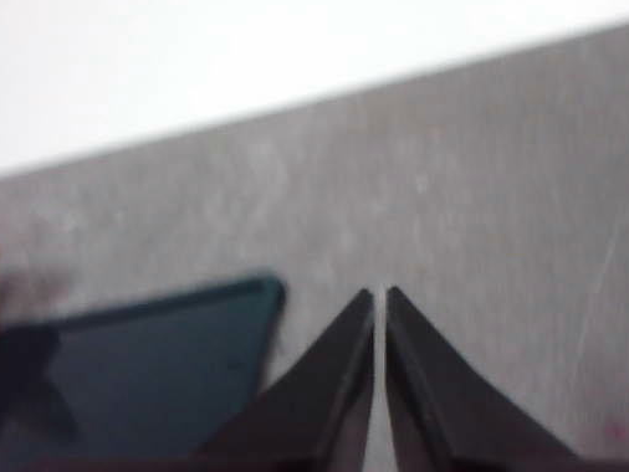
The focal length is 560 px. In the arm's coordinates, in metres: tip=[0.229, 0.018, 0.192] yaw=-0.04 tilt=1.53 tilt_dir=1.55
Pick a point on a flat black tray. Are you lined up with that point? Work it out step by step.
Flat black tray: at (144, 353)
Where the gripper would land if lowered vertically: below the image
Offset right in the image ≈ -0.220 m
Offset up in the image ≈ 0.211 m
Image right, in the arm's axes = (cos(yaw), sin(yaw)) = (cos(-0.04), sin(-0.04)) = (0.999, -0.040)
Image up, in the arm's axes = (-sin(yaw), cos(yaw)) = (0.040, 0.999)
Move = offset right × image right + offset up × image up = -0.220 × (0.999, -0.040) + 0.211 × (0.040, 0.999) = (-0.211, 0.220) m
New position = tip + move = (0.229, 0.018) + (-0.211, 0.220) = (0.018, 0.238) m
Length of the move = √((-0.211)² + 0.220²) = 0.305 m
Lined up (within 0.02 m)? 0.305 ≥ 0.02, so no
